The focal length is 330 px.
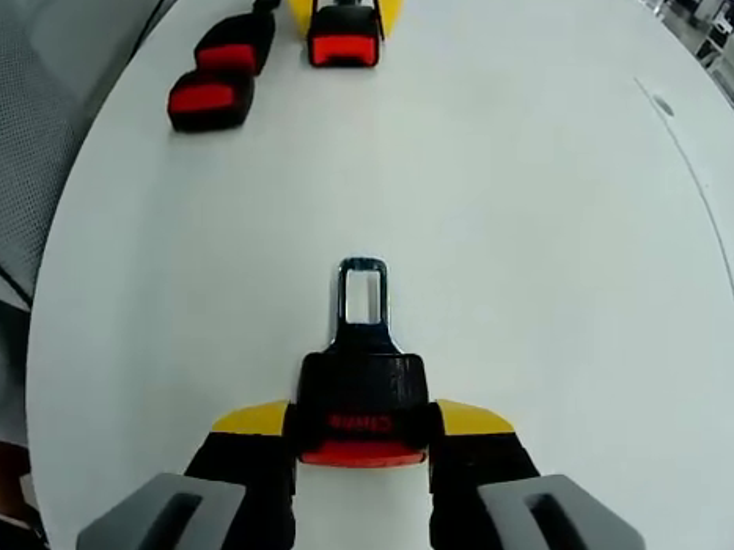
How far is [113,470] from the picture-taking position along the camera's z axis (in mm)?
109

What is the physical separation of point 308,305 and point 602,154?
0.837 ft

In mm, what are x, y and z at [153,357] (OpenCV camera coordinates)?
(-102, 41, 134)

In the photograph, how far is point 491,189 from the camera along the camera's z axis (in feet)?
0.600

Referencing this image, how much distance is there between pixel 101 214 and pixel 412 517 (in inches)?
9.46

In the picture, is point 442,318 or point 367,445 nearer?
point 367,445

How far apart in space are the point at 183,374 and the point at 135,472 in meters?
0.061

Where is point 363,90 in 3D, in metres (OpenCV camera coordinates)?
(-0.001, -0.128, 0.206)

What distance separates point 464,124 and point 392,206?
8.8 cm

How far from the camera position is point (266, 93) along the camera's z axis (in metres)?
0.200

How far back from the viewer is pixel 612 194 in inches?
7.71

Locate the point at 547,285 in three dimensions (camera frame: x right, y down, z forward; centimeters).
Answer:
(9.9, 0.6, 16.4)

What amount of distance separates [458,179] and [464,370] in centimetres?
10.6

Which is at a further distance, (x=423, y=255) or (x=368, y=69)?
(x=368, y=69)

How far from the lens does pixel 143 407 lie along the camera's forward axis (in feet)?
0.407

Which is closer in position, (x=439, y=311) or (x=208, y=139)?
(x=439, y=311)

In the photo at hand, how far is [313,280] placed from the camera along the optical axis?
0.508ft

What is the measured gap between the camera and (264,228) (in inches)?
6.39

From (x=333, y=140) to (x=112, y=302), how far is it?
0.158m

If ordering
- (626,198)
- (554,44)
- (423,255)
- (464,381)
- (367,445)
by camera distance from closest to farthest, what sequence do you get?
1. (367,445)
2. (464,381)
3. (423,255)
4. (626,198)
5. (554,44)

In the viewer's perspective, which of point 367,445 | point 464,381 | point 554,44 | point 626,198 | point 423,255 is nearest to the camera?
point 367,445

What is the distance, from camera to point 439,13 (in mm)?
268

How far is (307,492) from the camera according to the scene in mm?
120
